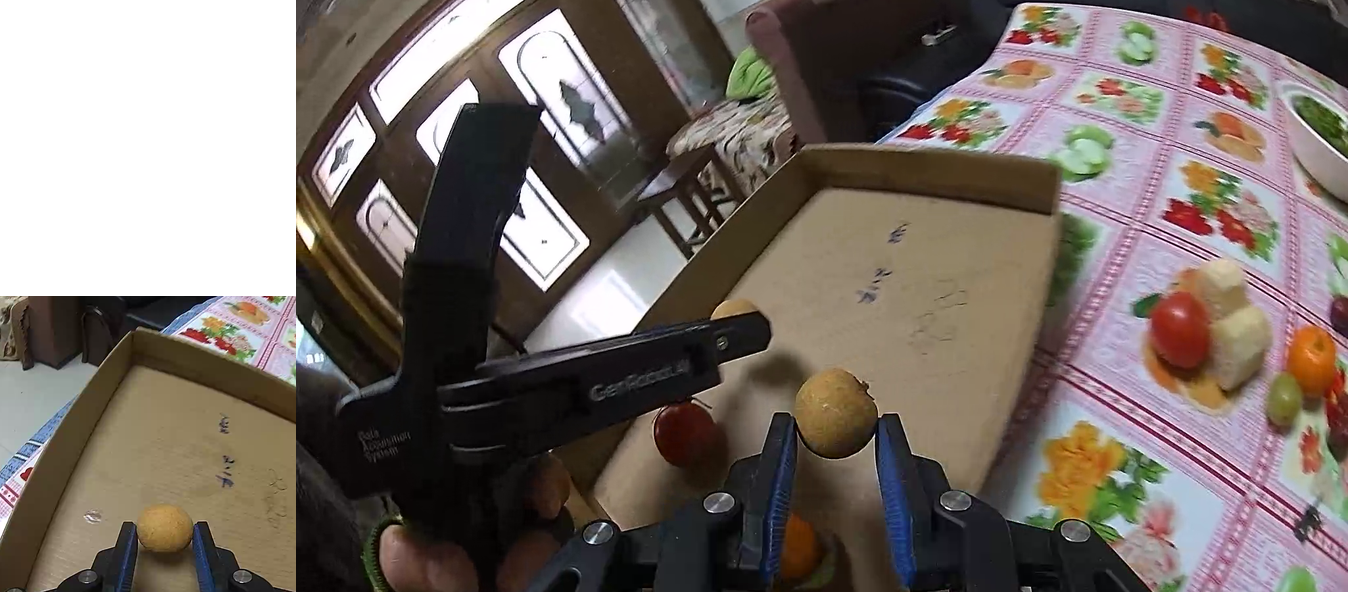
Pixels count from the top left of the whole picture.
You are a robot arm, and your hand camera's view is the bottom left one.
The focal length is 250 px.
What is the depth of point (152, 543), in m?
0.115
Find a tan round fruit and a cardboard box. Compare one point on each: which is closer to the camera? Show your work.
Tan round fruit: pixel (164, 528), depth ≈ 11.4 cm
Cardboard box: pixel (197, 450), depth ≈ 19.0 cm
Compare the depths: 11.4 < 19.0
Closer to the camera: tan round fruit
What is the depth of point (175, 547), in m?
0.117
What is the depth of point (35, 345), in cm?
119.0
